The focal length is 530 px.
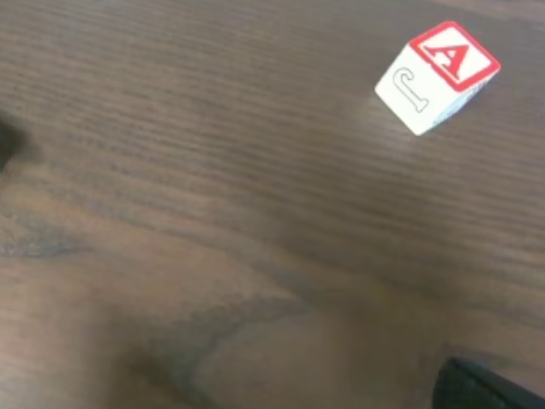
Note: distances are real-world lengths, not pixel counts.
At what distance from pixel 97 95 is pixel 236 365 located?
0.119 m

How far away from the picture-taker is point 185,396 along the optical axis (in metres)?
0.168

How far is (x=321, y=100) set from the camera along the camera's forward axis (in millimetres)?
241

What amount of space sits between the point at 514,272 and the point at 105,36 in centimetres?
19.3

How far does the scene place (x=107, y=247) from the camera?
18.2cm

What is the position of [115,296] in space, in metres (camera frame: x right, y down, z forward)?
(-0.053, 0.032, 0.175)

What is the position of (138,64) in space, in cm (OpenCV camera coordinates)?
(-5.7, -6.0, 22.1)

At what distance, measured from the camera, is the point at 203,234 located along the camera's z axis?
0.641 ft

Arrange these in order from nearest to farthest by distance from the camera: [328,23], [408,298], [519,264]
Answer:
[408,298]
[519,264]
[328,23]

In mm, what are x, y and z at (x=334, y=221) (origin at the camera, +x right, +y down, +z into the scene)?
(23, 7, 215)

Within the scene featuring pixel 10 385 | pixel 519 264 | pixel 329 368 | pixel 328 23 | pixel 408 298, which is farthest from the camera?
pixel 328 23

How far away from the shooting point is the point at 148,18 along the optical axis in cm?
23.4

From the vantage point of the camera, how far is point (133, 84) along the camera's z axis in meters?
0.216

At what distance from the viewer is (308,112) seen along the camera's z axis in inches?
9.26

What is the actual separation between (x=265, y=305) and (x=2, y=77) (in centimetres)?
13.8

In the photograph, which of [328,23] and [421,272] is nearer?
[421,272]

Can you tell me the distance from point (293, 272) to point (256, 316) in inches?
0.90

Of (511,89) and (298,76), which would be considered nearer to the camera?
(298,76)

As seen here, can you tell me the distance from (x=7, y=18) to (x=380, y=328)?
19.6 cm

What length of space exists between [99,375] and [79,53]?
133mm

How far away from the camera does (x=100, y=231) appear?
184mm

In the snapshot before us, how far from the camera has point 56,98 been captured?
202 millimetres

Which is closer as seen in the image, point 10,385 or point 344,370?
point 10,385
